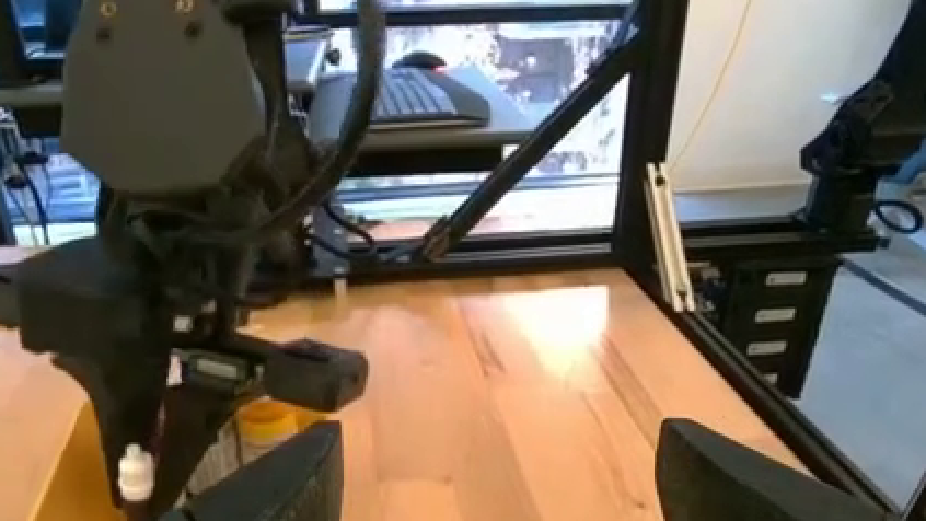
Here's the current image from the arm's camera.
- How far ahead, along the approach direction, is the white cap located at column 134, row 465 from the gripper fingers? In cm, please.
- In the gripper's forward direction, the gap from the tips to the white cap located at column 134, row 465 measures 17.3 cm.
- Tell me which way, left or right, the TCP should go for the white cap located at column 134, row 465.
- The white cap located at column 134, row 465 lies to the gripper's left.
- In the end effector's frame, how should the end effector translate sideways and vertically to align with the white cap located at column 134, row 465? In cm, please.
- The sideways and vertical offset from the gripper's axis to the white cap located at column 134, row 465 is 13.4 cm to the left and 10.8 cm down.
